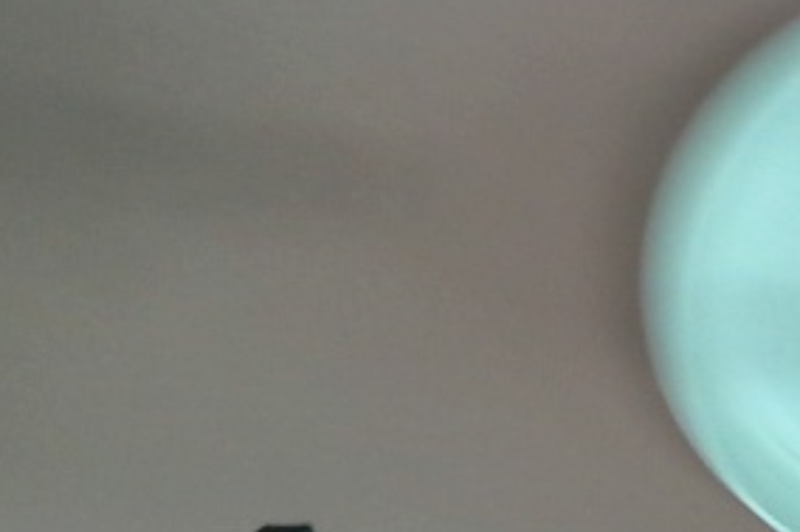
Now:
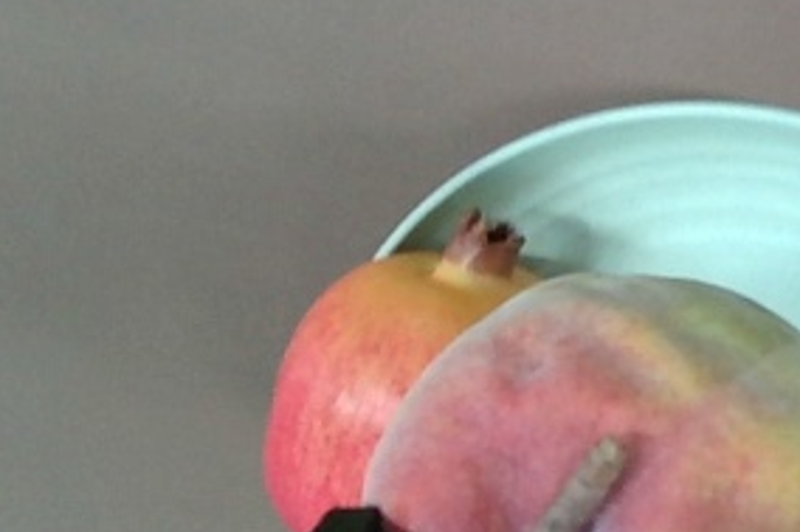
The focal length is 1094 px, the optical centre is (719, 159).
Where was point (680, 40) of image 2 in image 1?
out of view
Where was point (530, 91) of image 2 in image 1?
out of view
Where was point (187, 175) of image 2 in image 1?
[529, 55]
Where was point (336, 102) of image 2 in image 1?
out of view
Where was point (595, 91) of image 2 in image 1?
out of view
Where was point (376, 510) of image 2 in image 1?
on the gripper
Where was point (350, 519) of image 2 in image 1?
on the gripper
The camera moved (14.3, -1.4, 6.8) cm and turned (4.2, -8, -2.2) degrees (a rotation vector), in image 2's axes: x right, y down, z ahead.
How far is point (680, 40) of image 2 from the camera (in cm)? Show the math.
Match in image 1: out of view, so can't triangulate
Depth ≈ 27.5 cm
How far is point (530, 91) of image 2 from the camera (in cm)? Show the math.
Match in image 1: out of view, so can't triangulate
Depth ≈ 28.7 cm
